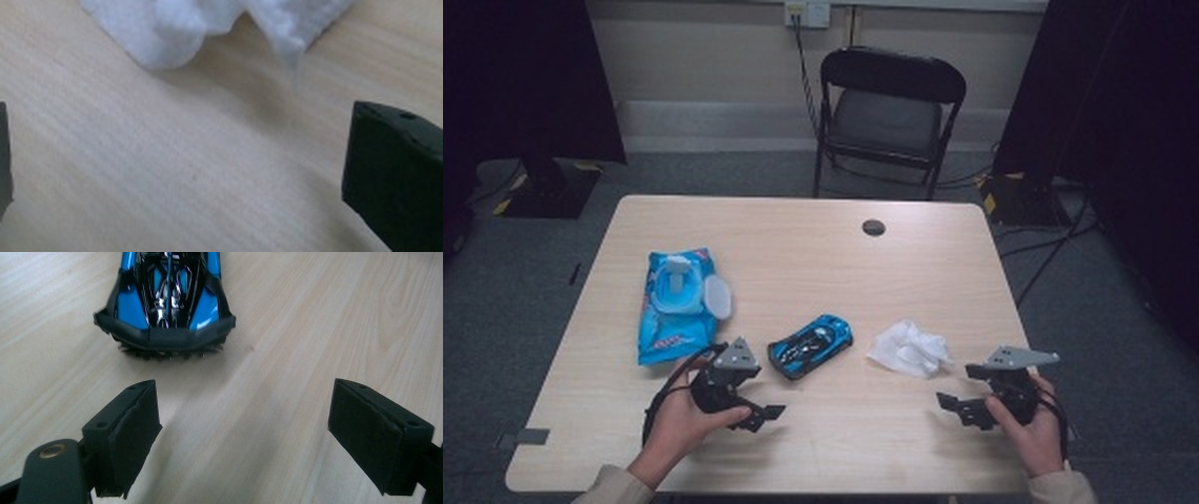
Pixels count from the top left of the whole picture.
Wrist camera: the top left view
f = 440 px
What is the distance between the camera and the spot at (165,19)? Approximately 12.9 cm.
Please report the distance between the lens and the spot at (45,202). Approximately 11.7 cm.
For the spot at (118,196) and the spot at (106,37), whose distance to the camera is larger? The spot at (106,37).
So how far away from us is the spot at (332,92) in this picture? Approximately 13.6 cm.
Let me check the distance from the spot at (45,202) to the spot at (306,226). Approximately 6.9 cm.
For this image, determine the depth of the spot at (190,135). Approximately 12.8 cm.
